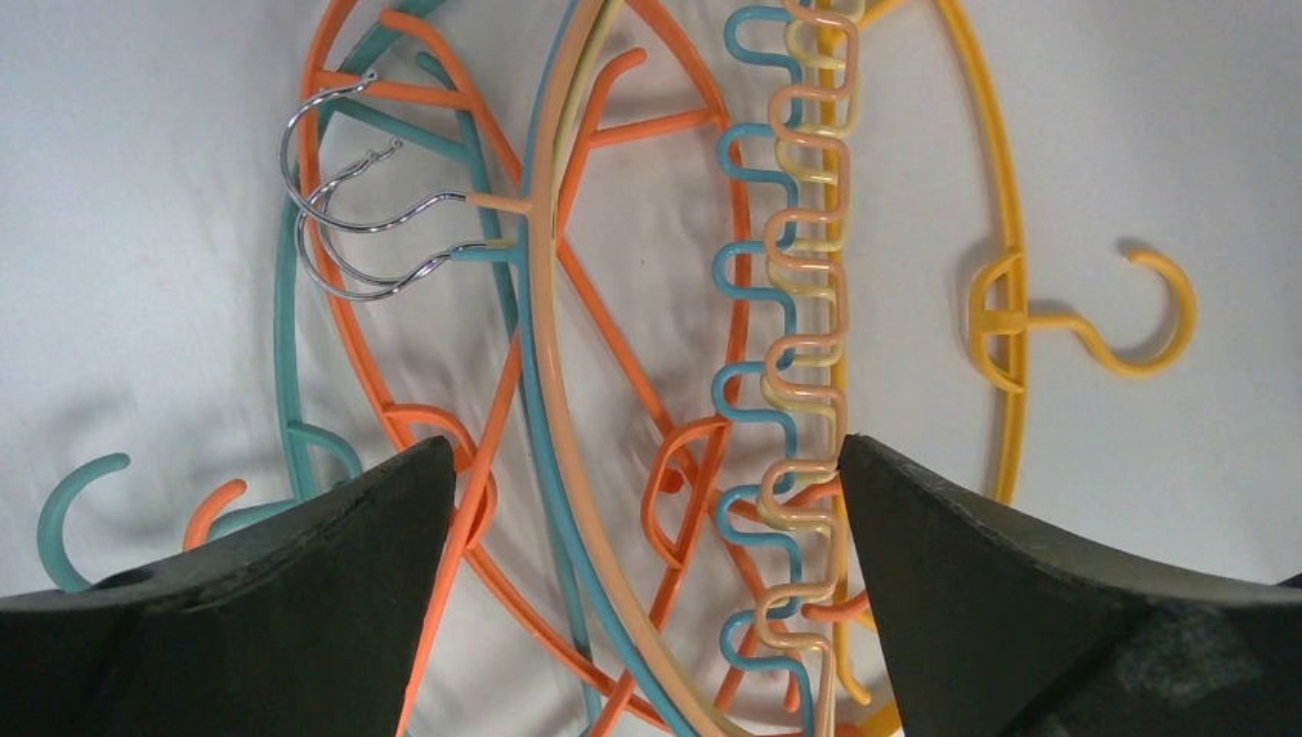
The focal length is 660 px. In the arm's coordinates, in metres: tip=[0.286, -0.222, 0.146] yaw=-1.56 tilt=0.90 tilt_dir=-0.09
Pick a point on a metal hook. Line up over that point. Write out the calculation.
Metal hook: at (332, 92)
Spot straight below the gripper: (612, 415)
Offset right in the picture ~ -0.096 m
Offset up in the picture ~ 0.111 m
Picture right, in the arm's axes = (cos(yaw), sin(yaw)) = (cos(-1.56), sin(-1.56)) = (0.011, -1.000)
Picture up, in the arm's axes = (-sin(yaw), cos(yaw)) = (1.000, 0.011)
Move = offset right * picture right + offset up * picture up = -0.096 * (0.011, -1.000) + 0.111 * (1.000, 0.011) = (0.110, 0.097) m
Goal = tip + move = (0.286, -0.222) + (0.110, 0.097) = (0.396, -0.125) m
Distance to move = sqrt(0.110**2 + 0.097**2) = 0.147 m
Lined up before the move (within 0.02 m)? 0.147 >= 0.02, so no
